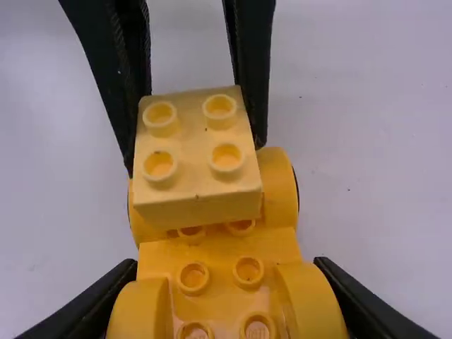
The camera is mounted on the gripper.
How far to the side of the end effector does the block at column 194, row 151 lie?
left by 0.9 cm
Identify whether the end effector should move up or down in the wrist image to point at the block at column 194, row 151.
up
